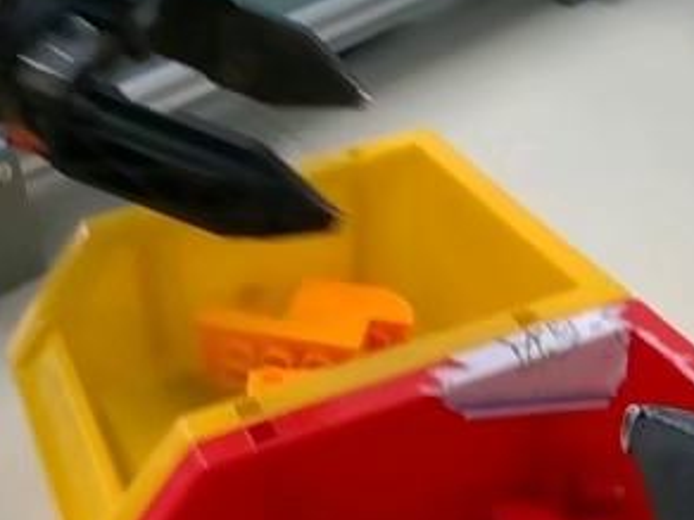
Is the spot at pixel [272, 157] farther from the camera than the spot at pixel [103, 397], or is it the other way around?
spot at pixel [103, 397]
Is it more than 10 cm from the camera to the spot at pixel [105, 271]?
yes
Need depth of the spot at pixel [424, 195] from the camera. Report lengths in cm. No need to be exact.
34
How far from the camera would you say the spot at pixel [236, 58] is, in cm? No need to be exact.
32
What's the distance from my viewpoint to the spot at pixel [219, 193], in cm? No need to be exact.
25
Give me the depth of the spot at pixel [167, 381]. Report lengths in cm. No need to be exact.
34
